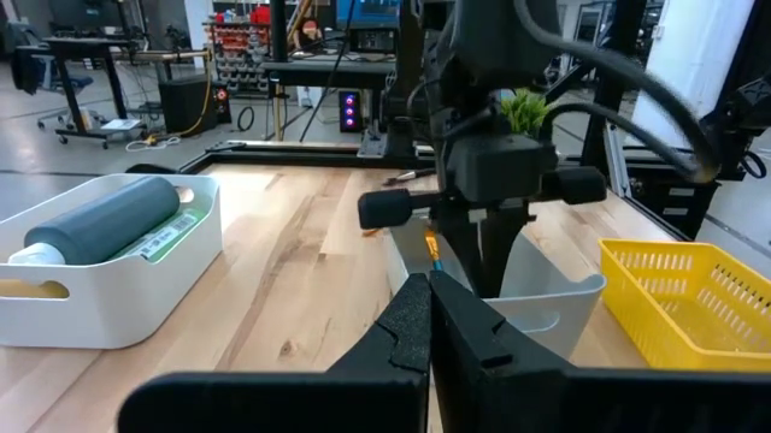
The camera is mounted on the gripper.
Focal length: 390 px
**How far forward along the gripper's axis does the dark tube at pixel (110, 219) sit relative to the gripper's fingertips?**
It's 8.9 inches.

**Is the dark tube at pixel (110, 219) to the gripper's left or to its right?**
The answer is left.

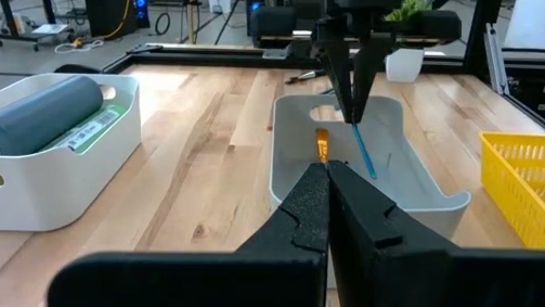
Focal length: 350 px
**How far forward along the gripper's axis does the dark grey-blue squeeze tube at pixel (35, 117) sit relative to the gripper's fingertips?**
It's 8.6 inches.

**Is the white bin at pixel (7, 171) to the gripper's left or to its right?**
The answer is left.

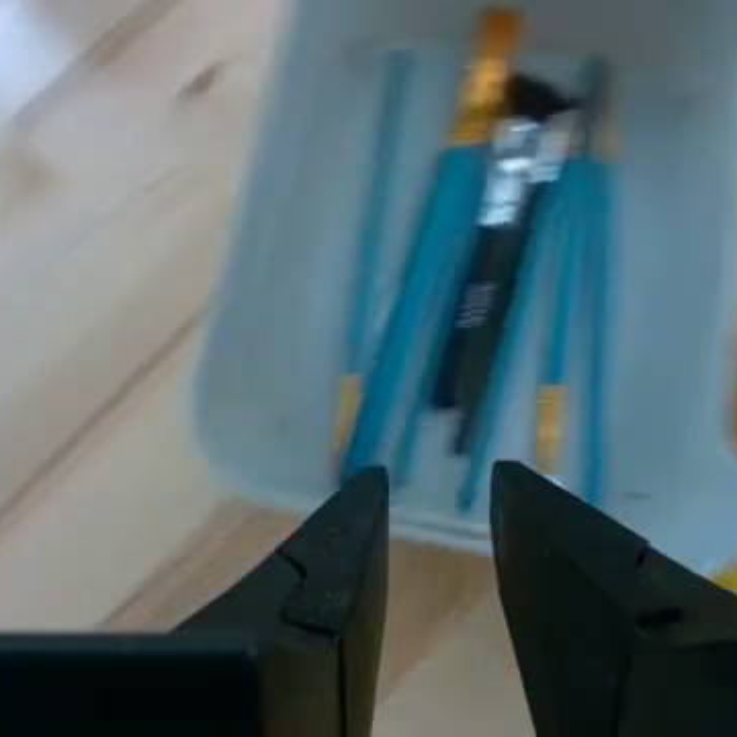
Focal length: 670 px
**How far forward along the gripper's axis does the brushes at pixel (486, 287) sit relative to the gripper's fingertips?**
It's 5.2 inches.

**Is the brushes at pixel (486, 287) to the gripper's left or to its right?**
The answer is right.

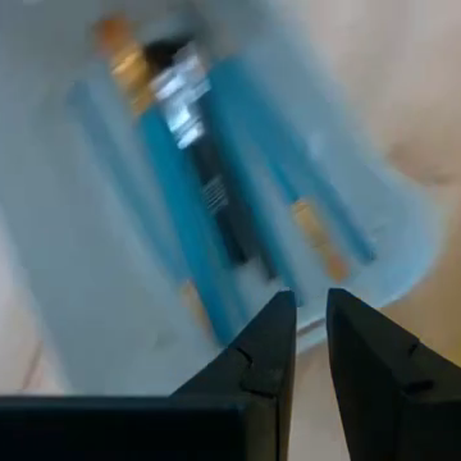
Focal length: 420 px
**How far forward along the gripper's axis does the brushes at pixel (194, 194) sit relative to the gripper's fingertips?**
It's 4.1 inches.

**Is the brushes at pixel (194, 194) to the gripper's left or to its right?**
The answer is left.

